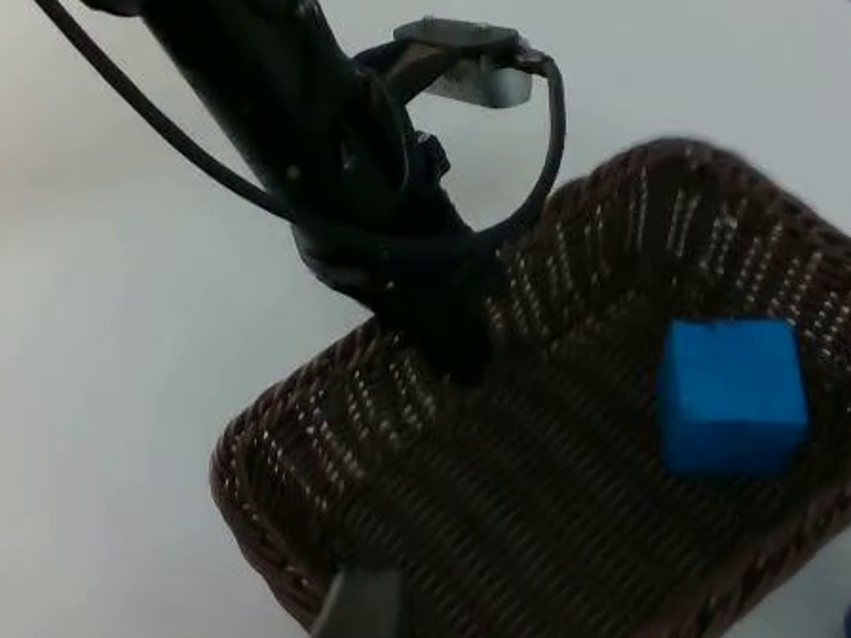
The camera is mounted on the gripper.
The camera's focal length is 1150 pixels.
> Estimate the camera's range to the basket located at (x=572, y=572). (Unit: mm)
I'd estimate 496 millimeters.
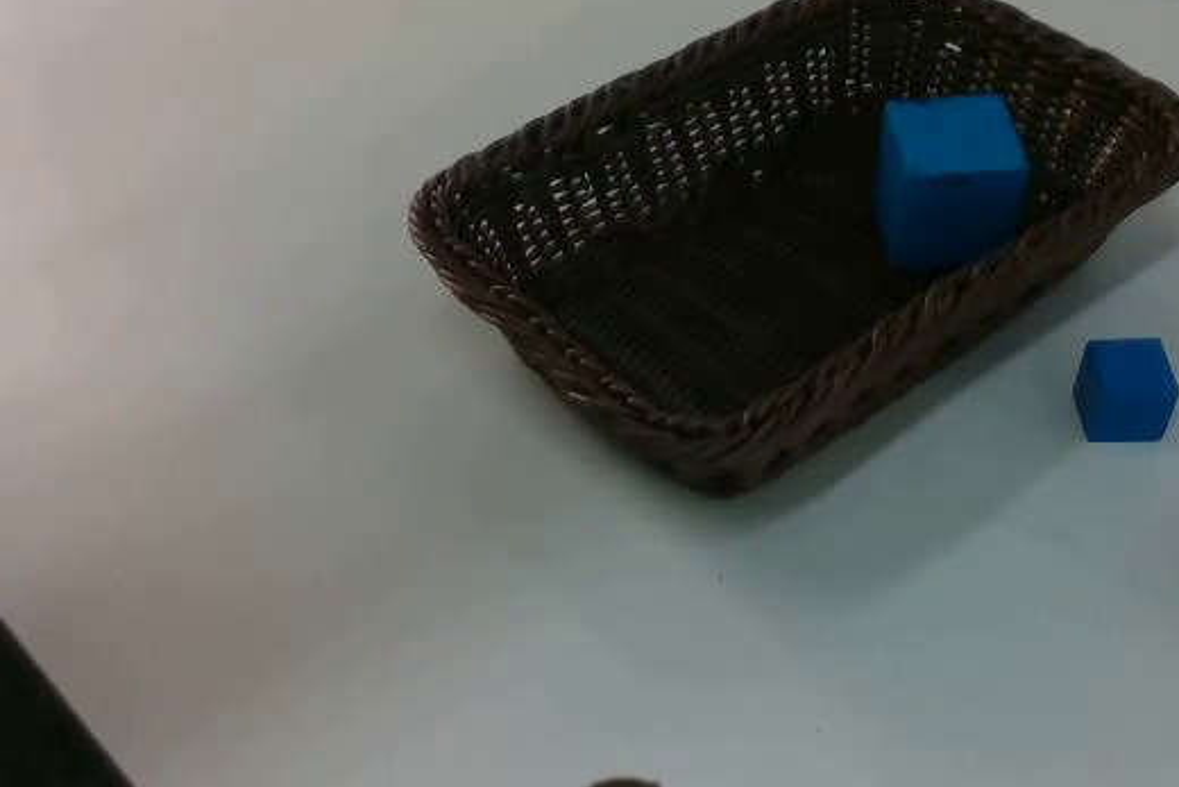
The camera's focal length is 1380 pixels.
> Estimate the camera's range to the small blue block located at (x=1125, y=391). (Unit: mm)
I'd estimate 522 millimeters.
